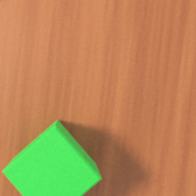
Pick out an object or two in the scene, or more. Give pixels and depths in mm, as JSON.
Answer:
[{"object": "cube", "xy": [53, 172], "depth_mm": 153}]

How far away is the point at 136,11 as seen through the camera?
7.59 inches

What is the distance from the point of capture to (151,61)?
19.4cm

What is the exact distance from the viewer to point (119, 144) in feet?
0.632

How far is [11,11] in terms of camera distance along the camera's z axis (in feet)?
0.607

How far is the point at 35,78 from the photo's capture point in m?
0.187

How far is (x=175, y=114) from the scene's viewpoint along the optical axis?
196mm

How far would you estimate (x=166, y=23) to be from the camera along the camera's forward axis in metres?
0.195

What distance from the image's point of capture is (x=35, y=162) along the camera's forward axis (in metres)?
0.152
